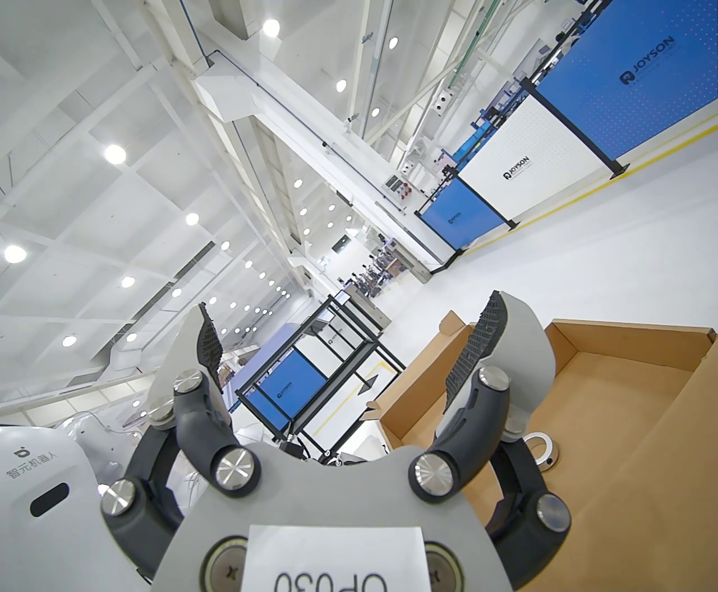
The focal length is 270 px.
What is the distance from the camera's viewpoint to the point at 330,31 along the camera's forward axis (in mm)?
3348

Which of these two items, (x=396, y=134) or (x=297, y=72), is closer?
(x=297, y=72)

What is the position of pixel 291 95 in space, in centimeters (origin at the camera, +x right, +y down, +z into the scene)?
(-73.3, -223.4, 289.6)

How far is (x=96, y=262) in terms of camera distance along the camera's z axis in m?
3.476

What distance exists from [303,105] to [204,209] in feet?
8.067

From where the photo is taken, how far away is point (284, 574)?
0.045m

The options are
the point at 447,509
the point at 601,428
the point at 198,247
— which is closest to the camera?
the point at 447,509

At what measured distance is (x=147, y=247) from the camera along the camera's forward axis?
396.1 centimetres

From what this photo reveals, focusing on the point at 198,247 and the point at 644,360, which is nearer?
the point at 644,360

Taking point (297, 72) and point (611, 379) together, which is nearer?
point (611, 379)

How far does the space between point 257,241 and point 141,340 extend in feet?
9.862

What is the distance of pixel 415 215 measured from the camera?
12.194 feet

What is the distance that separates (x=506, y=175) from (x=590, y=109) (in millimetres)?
955

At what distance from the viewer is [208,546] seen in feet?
0.161

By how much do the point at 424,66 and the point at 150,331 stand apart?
7436 mm

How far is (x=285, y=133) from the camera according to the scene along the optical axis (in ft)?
10.298

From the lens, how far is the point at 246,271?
6.464m

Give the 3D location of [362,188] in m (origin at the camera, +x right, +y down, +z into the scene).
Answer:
(0.072, -1.303, 3.320)

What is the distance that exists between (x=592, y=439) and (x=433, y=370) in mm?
365

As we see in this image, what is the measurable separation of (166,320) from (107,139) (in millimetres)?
3751

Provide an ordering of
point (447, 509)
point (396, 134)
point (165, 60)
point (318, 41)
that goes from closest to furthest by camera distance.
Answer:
point (447, 509), point (165, 60), point (318, 41), point (396, 134)

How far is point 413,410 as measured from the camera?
2.093 ft

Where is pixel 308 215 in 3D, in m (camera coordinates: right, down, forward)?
(-1.082, -1.757, 6.046)
